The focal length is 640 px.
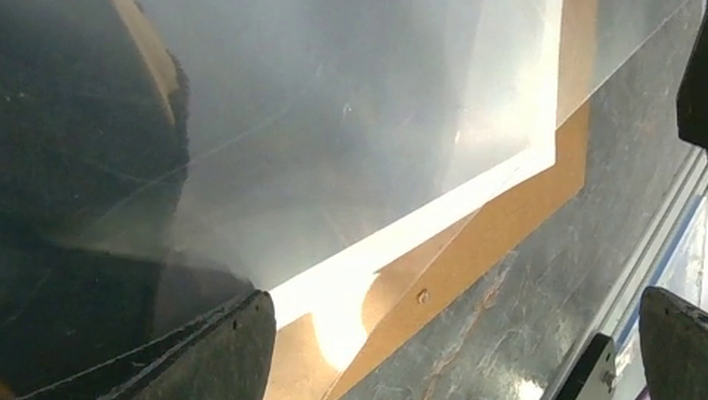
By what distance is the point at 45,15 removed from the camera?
0.107m

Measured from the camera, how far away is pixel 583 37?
246 mm

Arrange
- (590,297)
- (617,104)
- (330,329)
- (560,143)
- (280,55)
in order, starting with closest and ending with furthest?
1. (280,55)
2. (330,329)
3. (560,143)
4. (617,104)
5. (590,297)

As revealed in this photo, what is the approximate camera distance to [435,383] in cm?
23.9

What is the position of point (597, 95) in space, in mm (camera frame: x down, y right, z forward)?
(-48, 110, 278)

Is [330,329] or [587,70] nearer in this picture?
[330,329]

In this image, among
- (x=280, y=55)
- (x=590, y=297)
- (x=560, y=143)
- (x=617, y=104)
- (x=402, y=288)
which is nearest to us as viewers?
(x=280, y=55)

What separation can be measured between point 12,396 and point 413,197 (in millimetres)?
110

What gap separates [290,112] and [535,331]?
202mm

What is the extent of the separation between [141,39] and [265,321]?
0.065 meters

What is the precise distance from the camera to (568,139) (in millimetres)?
259

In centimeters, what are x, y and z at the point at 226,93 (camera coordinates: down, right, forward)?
(-2.1, -2.5, 13.4)

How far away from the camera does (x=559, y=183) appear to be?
26.4cm

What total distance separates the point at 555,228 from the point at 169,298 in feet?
0.639

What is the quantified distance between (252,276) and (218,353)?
0.035 m

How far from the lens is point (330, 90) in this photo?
154 millimetres

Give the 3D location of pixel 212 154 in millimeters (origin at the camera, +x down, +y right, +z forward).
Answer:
(-9, -28, 136)

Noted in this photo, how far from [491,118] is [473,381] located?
0.117 meters

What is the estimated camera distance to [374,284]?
18.9 centimetres

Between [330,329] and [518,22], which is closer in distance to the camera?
[330,329]

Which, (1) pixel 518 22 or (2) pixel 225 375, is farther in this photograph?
(1) pixel 518 22

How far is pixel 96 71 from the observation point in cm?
11.5

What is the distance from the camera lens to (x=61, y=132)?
114 millimetres
